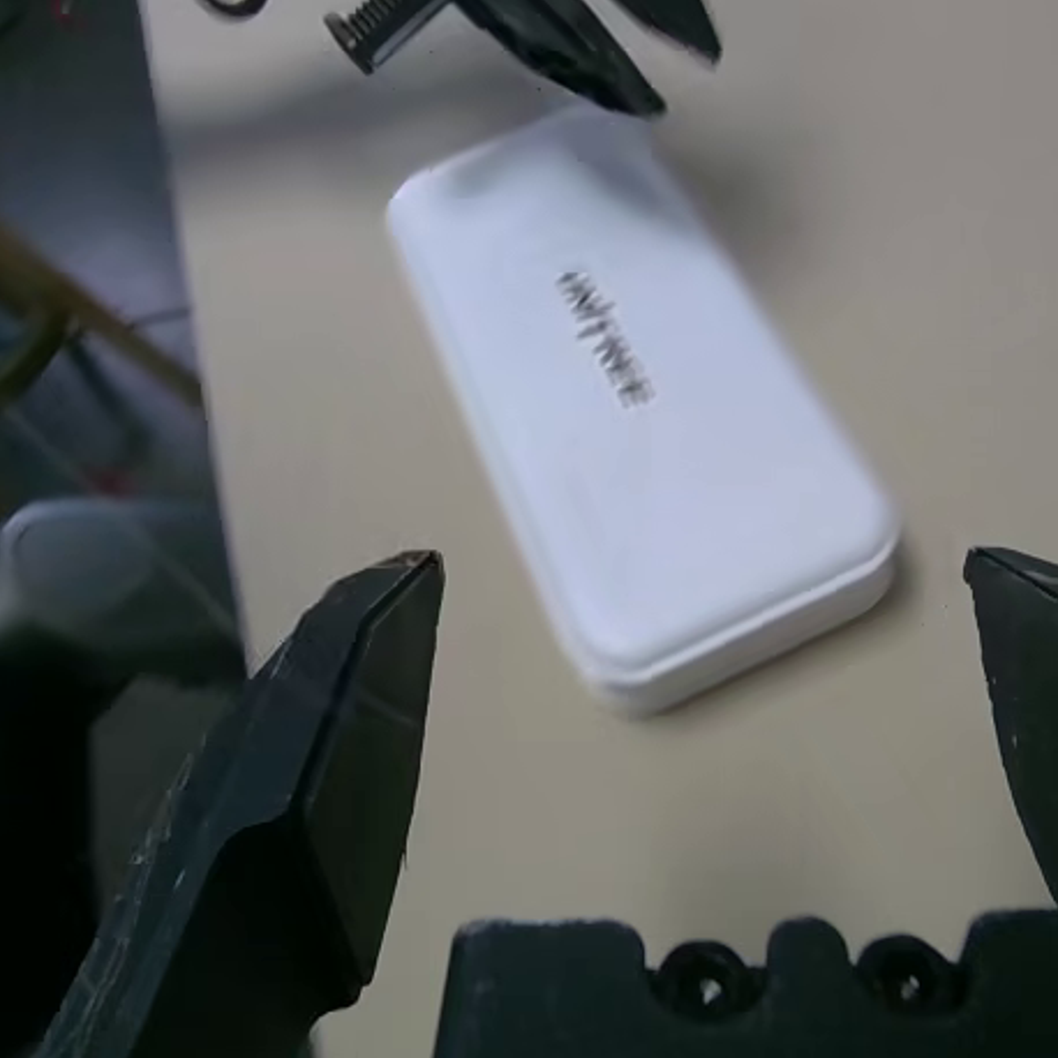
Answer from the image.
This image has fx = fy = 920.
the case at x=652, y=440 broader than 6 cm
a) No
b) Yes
b
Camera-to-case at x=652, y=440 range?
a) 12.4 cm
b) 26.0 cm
b
